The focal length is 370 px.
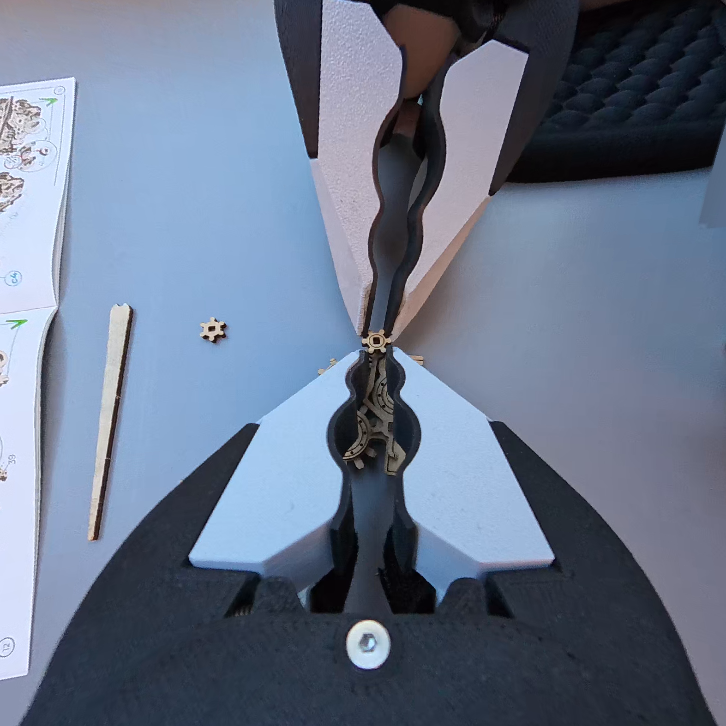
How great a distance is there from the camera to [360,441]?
0.15m

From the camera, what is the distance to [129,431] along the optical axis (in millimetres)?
166

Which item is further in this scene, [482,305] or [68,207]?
[68,207]

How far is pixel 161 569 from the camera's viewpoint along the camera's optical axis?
6.3 cm

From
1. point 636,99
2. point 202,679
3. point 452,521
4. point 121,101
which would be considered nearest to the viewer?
point 202,679

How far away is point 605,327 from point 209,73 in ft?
0.88

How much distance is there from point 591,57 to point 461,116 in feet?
0.49

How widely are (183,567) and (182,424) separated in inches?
4.47

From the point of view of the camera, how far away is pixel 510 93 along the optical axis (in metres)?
0.12

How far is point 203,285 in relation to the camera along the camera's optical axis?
0.19 m

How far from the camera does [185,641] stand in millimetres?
50

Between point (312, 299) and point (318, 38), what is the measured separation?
0.10 meters

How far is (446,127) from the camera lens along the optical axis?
12.6 centimetres

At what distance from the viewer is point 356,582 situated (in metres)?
0.14

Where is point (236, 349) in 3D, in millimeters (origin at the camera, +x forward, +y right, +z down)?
(177, -59, -5)

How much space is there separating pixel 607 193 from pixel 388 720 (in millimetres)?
241

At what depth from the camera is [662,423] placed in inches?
6.10

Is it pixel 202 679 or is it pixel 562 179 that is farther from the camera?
pixel 562 179

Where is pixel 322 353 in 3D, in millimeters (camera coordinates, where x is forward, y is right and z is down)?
(175, -18, -3)

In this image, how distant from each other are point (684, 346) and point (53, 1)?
42.8cm

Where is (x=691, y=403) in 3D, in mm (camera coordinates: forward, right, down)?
(158, 146, 19)

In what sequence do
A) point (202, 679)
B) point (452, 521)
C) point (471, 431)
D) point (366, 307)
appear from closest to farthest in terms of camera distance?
1. point (202, 679)
2. point (452, 521)
3. point (471, 431)
4. point (366, 307)

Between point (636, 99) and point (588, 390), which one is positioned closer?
point (588, 390)
